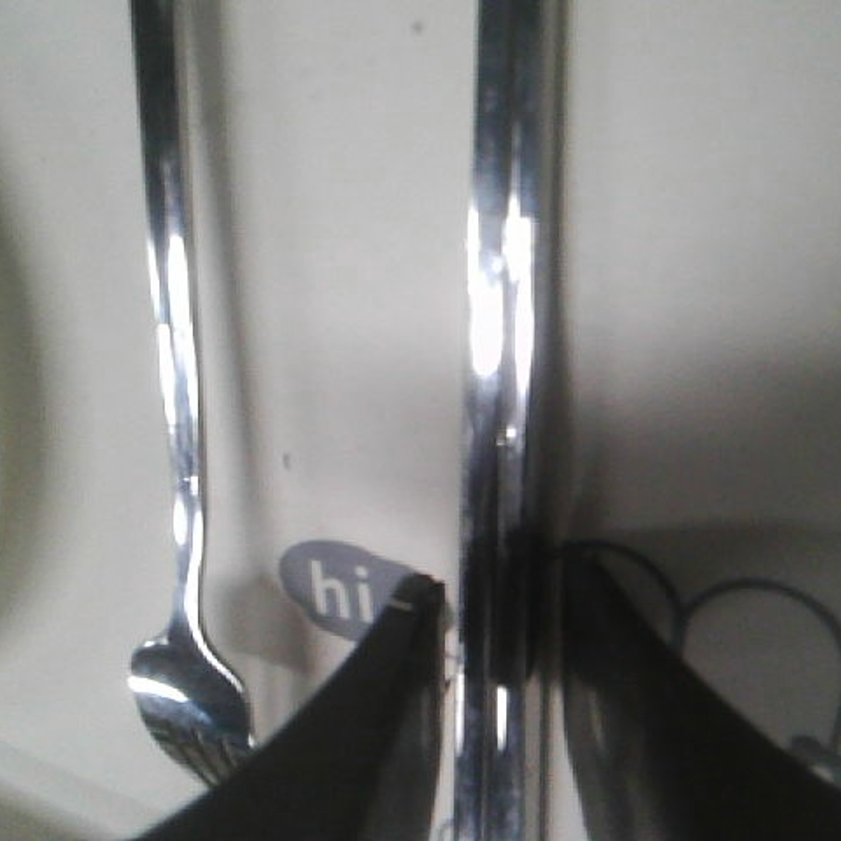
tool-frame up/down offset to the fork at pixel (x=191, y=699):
down 2.4 centimetres
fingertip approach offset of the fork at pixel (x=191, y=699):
1.7 centimetres
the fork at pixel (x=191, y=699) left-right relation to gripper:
left
